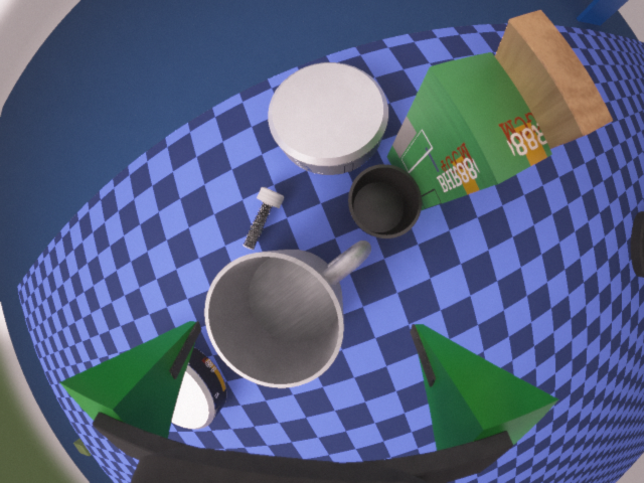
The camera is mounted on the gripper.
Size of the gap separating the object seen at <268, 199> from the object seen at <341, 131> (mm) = 26
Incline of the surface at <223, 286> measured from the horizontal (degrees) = 89
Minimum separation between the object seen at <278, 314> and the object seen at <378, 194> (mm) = 4
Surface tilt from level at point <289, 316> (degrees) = 0
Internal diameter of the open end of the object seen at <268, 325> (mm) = 76
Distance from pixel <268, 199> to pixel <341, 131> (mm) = 70
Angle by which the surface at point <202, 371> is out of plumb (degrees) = 1
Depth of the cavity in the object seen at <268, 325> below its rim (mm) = 63
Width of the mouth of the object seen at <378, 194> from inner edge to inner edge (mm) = 42
